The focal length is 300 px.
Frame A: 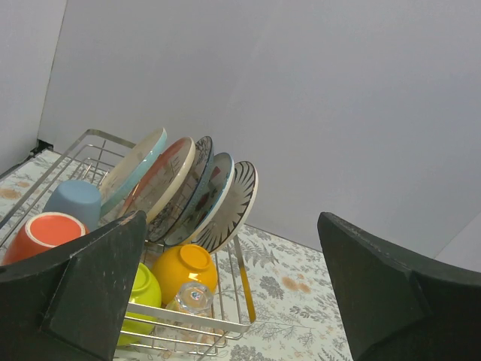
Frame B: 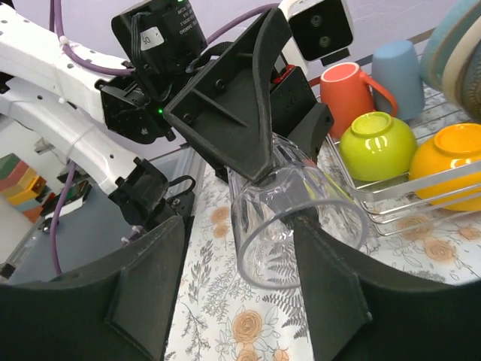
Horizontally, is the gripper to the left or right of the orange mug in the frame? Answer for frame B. left
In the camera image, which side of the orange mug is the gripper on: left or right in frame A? right
